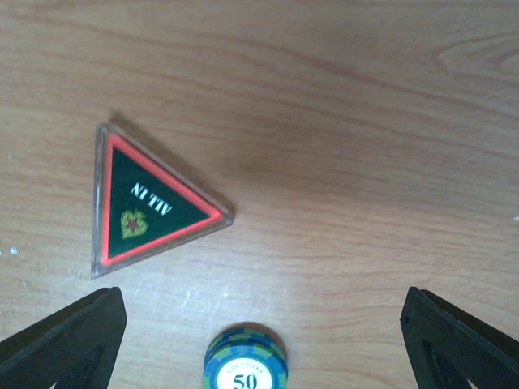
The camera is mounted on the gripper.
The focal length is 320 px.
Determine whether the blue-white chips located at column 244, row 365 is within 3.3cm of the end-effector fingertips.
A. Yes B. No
B
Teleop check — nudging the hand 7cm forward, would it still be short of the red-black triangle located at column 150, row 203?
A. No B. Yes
A
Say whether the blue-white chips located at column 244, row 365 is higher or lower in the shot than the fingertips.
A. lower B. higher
A
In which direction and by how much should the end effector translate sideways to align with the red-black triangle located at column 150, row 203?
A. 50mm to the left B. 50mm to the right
A
